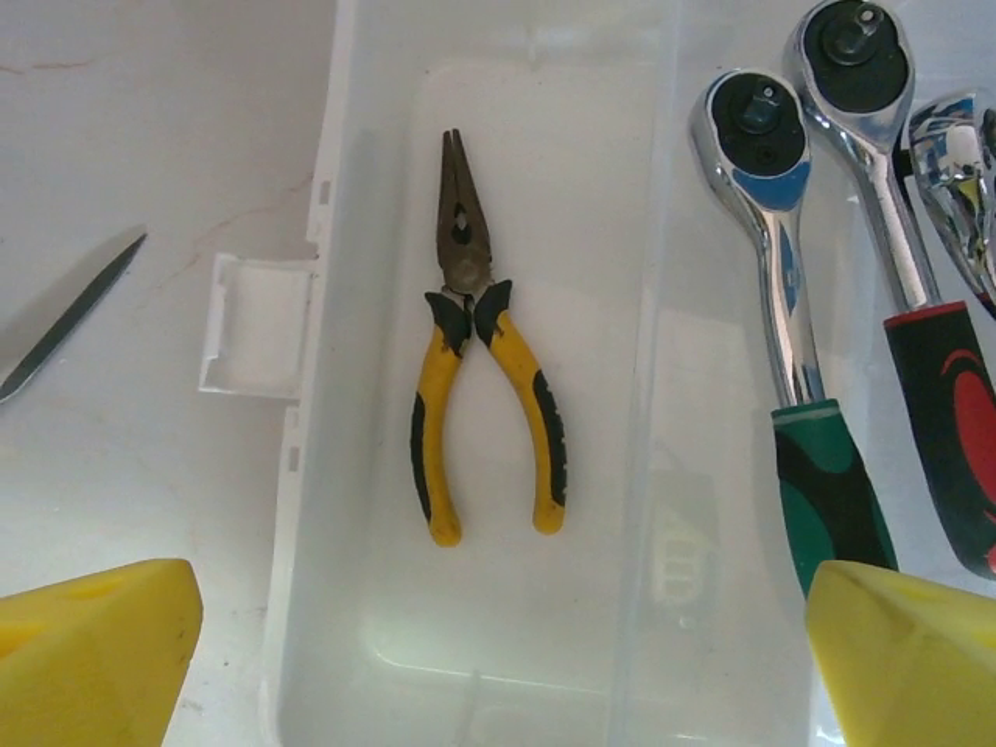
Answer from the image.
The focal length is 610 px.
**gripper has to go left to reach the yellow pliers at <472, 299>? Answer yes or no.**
Yes.

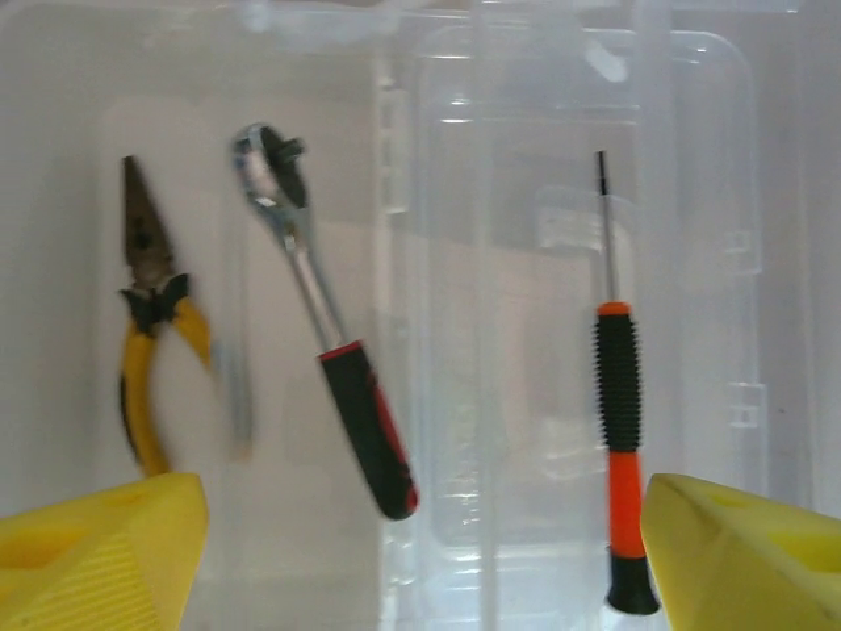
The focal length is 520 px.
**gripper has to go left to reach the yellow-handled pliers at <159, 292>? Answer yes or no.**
Yes.

